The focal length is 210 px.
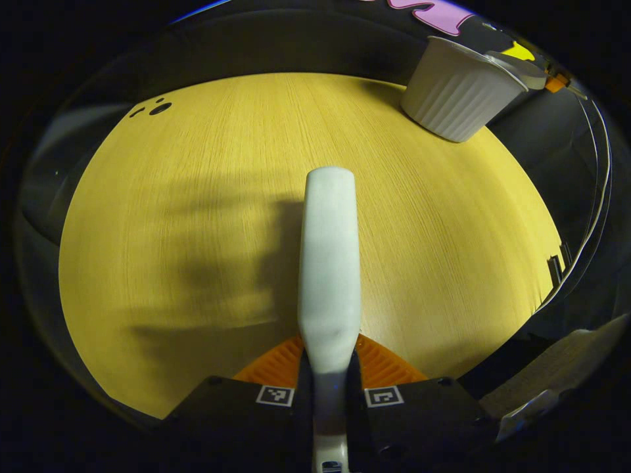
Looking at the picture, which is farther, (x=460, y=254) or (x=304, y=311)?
(x=460, y=254)

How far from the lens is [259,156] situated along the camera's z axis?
0.224m

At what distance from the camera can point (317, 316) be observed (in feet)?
0.331

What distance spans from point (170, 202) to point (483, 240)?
0.402 meters

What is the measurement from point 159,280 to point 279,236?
135mm

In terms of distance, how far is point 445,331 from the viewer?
7.05 inches

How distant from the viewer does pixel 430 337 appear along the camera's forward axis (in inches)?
6.89

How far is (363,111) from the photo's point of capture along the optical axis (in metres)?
0.287

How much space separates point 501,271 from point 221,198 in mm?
384

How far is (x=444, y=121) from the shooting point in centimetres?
25.9

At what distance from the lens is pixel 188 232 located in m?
0.184

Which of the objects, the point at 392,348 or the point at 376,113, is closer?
the point at 392,348

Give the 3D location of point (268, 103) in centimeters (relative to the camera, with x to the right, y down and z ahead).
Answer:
(-7.8, -23.9, 26.5)

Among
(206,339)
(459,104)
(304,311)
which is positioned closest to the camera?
(304,311)

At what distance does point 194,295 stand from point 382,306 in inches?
6.96

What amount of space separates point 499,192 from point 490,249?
0.517 feet

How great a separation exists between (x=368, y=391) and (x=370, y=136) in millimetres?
314

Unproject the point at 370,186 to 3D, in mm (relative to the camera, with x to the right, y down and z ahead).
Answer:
(62, -65, 229)

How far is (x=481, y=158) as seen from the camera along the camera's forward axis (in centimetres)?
29.9

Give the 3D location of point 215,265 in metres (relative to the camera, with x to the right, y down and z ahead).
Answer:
(-0.093, 0.029, 0.177)

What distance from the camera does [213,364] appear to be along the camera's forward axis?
142 millimetres

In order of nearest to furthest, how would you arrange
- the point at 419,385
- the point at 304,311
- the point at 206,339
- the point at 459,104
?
1. the point at 419,385
2. the point at 304,311
3. the point at 206,339
4. the point at 459,104

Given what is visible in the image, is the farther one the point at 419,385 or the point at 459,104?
the point at 459,104
